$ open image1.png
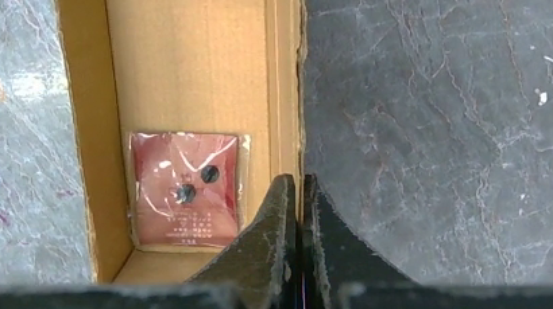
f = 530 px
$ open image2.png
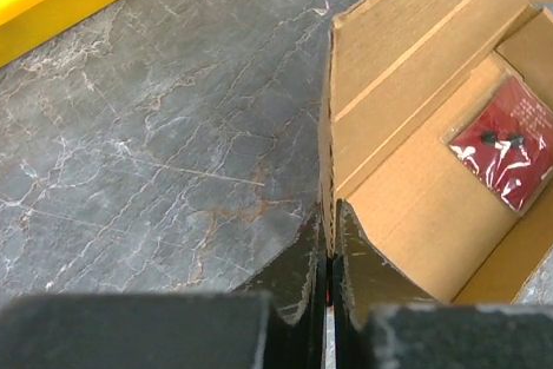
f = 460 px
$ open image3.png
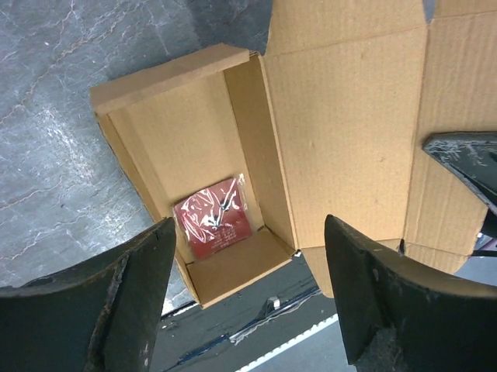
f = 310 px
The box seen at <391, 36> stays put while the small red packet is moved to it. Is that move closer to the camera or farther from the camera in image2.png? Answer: Closer
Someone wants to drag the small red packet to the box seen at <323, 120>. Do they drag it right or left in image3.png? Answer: Right
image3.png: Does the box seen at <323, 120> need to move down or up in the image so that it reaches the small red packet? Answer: Down
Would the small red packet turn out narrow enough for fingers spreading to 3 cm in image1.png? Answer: No
